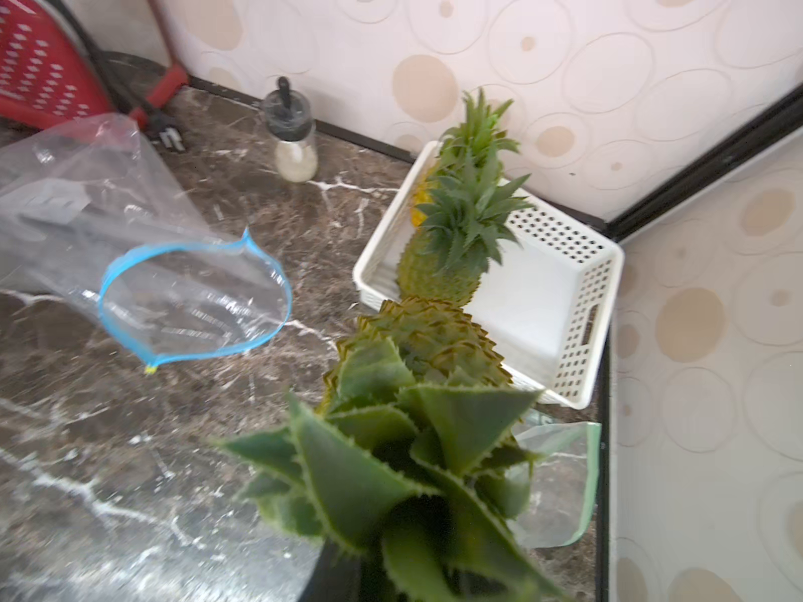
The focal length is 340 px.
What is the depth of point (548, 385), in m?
0.511
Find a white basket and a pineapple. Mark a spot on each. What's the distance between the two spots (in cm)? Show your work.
White basket: pixel (541, 304), depth: about 55.4 cm
Pineapple: pixel (454, 243), depth: about 31.8 cm
Difference across the image: about 18.4 cm
Depth difference = 55.4 - 31.8 = 23.6 cm
Straight-line distance = sqrt(difference across the image^2 + depth difference^2) = sqrt(18.4^2 + 23.6^2) = 29.9 cm
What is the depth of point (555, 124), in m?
0.522
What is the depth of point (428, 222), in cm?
33.3
